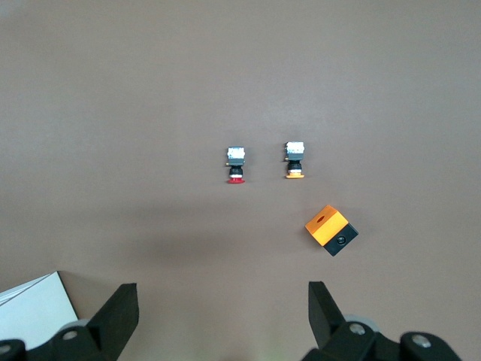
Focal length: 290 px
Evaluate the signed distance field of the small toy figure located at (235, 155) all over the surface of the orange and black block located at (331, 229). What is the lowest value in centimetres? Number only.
16.2
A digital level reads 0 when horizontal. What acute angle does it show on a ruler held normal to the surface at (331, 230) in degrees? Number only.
85
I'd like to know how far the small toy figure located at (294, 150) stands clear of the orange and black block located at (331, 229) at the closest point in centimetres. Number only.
7.9
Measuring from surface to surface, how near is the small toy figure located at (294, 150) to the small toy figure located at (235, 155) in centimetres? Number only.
8.7
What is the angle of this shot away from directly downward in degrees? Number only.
6
